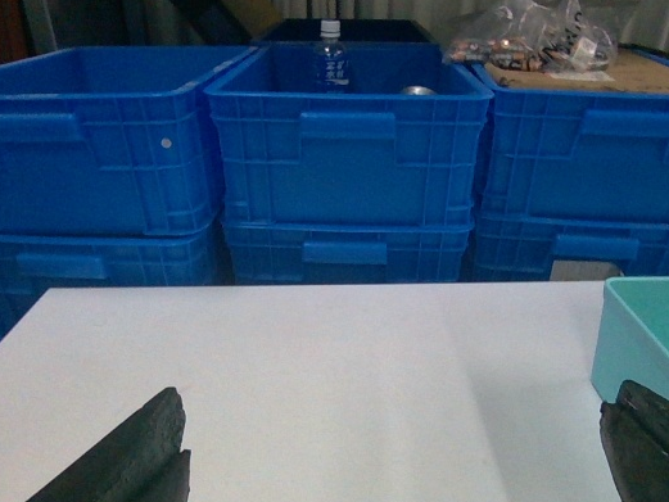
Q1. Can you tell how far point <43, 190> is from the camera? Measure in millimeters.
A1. about 587 millimeters

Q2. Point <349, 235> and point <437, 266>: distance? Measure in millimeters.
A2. about 120 millimeters

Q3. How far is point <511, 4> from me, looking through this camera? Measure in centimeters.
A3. about 78.0 centimeters

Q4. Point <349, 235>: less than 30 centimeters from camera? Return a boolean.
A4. false

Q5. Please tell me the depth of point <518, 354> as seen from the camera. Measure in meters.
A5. about 0.492 meters

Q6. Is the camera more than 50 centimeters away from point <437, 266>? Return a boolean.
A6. true

